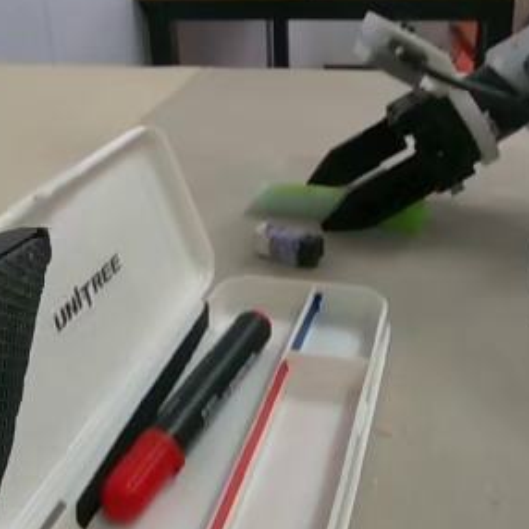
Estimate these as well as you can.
(1) Can the hand, opened 1.1 in, get around the red marker at (163, 444)? Reply YES or NO.
Solution: YES
